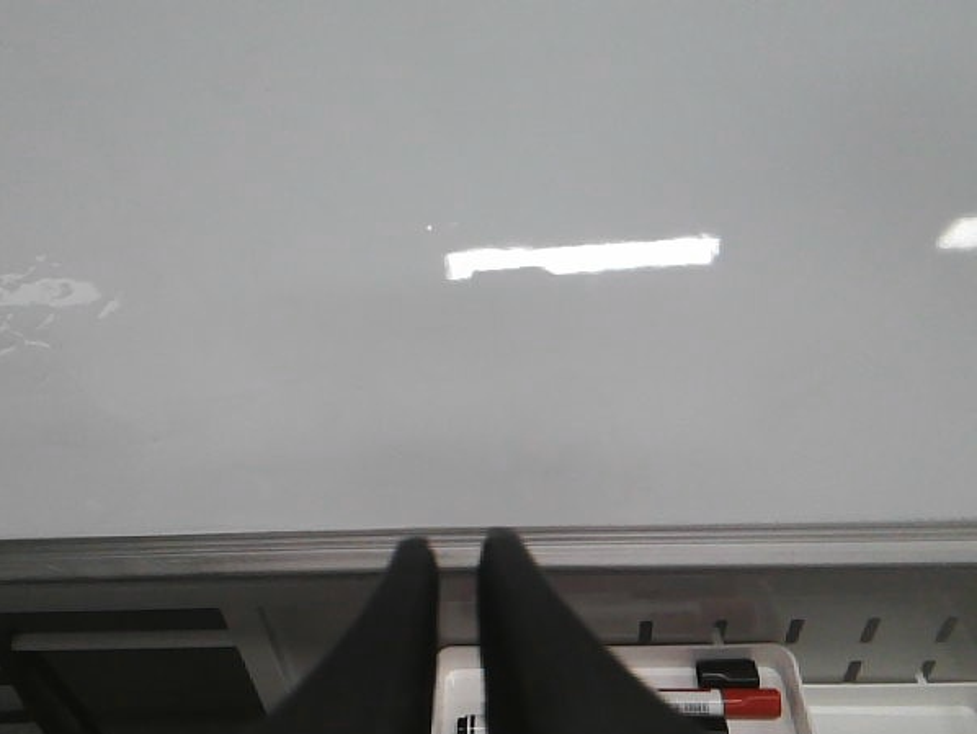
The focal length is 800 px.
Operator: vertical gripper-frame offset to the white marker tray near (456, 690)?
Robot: Roughly 10.0in down.
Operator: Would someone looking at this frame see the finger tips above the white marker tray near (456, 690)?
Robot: Yes.
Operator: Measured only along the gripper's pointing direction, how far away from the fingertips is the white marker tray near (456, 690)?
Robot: Something like 10.3in.
